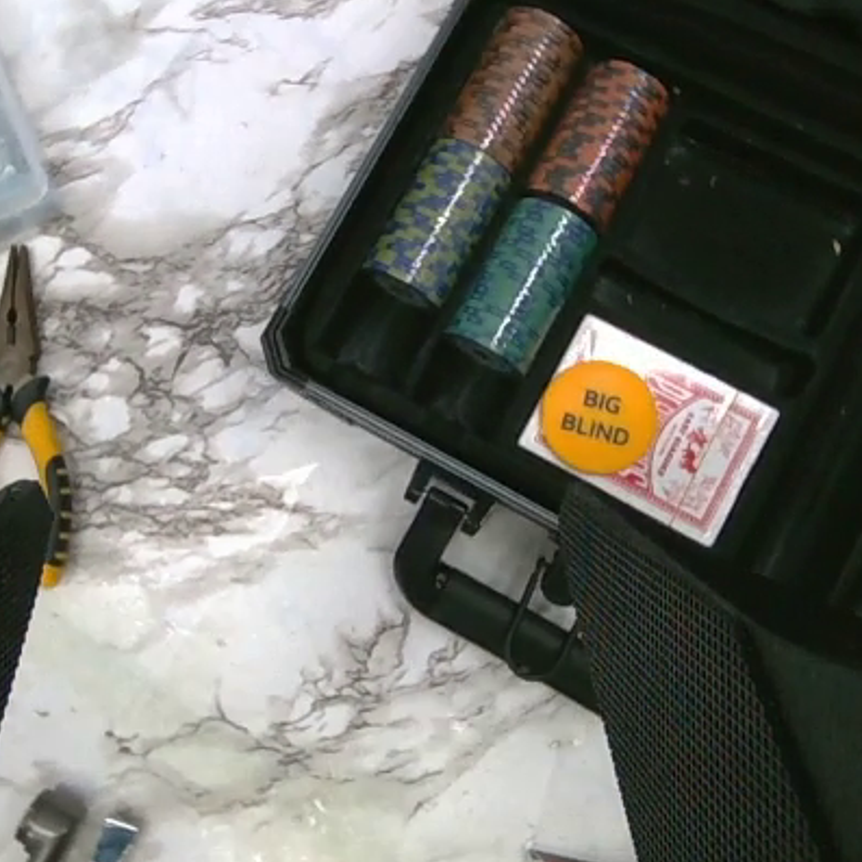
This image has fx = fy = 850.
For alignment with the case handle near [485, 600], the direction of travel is right.
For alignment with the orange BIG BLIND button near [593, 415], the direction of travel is right.
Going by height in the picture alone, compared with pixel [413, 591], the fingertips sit higher.
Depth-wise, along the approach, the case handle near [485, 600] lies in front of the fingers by 0.08 m.
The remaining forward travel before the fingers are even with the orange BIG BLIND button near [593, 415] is 0.14 m.
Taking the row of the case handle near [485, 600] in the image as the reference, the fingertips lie above it.
